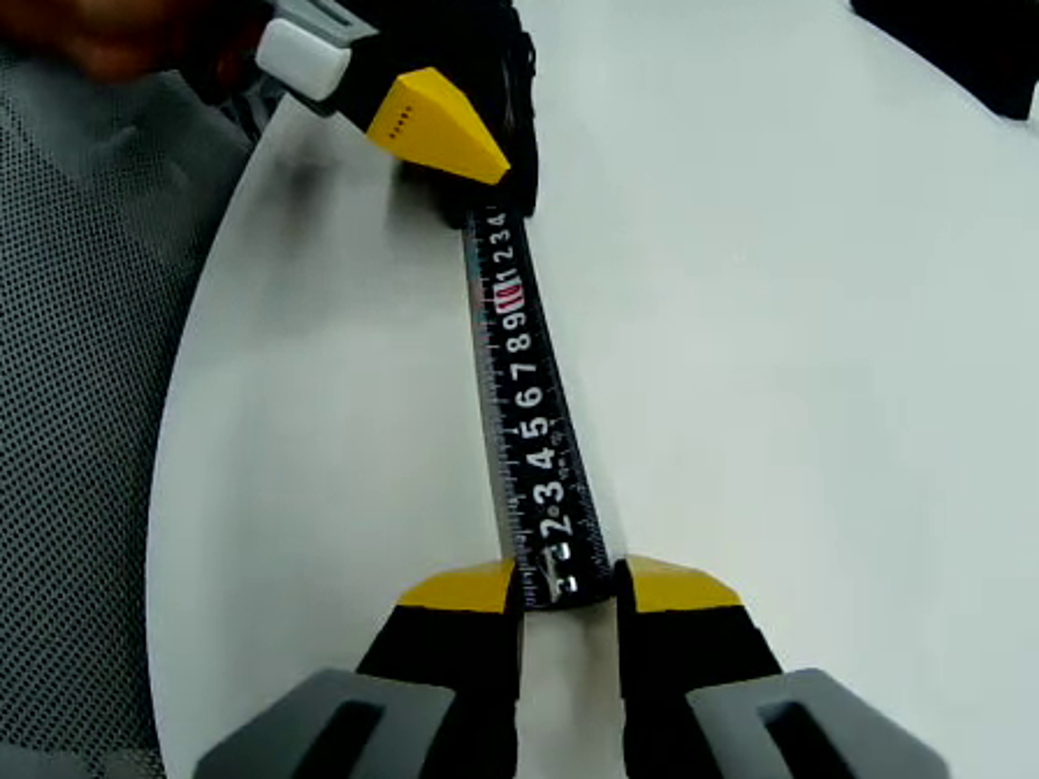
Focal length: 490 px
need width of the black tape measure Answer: 2.3 cm
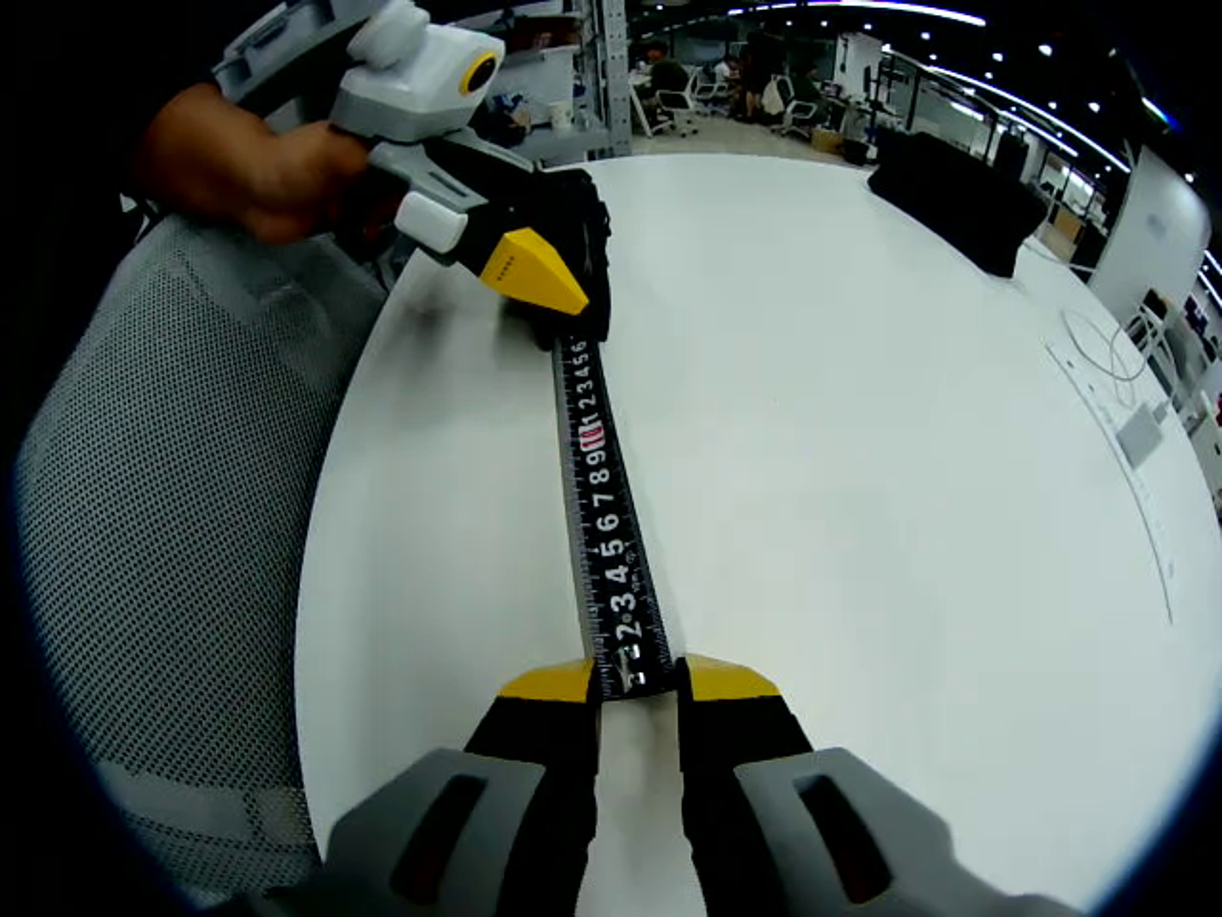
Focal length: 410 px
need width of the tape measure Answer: 2.3 cm
